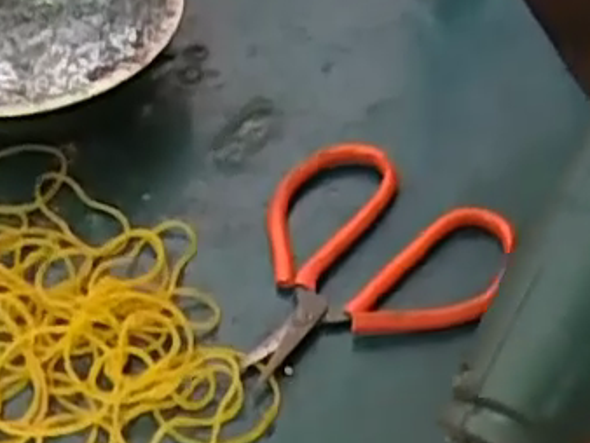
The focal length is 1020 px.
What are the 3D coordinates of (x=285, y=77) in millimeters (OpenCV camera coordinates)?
(-4, -61, 440)

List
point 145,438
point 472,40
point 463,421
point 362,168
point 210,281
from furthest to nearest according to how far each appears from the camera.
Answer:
point 472,40 > point 362,168 > point 210,281 > point 145,438 > point 463,421

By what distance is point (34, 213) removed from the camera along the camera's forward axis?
0.40 metres

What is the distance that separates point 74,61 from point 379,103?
12.7 centimetres

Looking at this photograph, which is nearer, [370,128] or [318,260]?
[318,260]

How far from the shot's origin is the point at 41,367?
34.4cm

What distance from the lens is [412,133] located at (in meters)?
0.43

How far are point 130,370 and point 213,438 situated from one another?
0.04 meters

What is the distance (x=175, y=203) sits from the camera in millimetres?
399

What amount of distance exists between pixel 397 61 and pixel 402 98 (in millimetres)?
19

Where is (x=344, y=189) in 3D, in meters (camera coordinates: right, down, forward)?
(0.020, -0.013, 0.404)

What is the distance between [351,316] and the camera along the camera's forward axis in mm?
358

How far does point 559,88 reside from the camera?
44.0cm

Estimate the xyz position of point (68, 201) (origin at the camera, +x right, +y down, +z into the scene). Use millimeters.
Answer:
(-89, -8, 404)

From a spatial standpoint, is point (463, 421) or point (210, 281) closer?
point (463, 421)

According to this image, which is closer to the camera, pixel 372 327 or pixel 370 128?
pixel 372 327

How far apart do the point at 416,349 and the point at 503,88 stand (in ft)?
0.46

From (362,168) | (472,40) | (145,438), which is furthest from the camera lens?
(472,40)

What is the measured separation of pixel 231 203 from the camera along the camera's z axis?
397 millimetres

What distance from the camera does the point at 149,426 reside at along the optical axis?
334 mm

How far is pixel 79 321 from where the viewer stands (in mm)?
347

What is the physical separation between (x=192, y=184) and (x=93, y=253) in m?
0.05

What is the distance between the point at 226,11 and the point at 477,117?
12.2 cm
